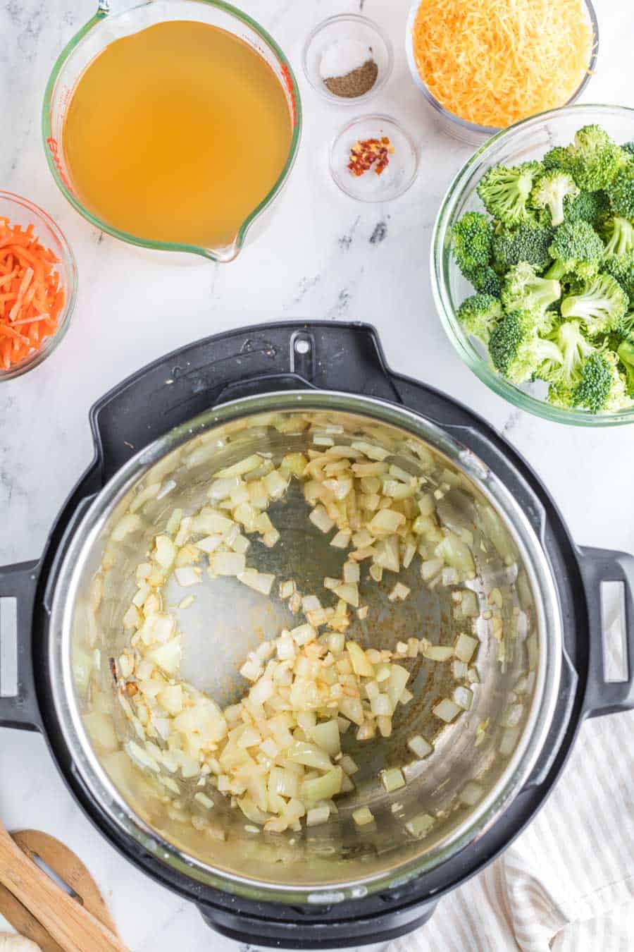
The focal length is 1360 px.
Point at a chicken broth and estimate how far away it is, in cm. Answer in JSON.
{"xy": [177, 133], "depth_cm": 72.4}
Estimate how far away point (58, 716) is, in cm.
66.7
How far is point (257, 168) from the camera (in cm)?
72.3
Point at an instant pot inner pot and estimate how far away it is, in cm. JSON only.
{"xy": [260, 619], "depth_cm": 75.6}
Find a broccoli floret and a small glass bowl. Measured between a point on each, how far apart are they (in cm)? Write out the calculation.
Broccoli floret: at (519, 348), depth: about 67.2 cm
Small glass bowl: at (356, 33), depth: about 76.7 cm
Offset in the image plane: about 20.2 cm
Depth offset = 76.7 - 67.2 = 9.5 cm
Total distance = sqrt(offset in the image plane^2 + depth offset^2) = sqrt(20.2^2 + 9.5^2) = 22.3 cm
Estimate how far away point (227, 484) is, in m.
0.748
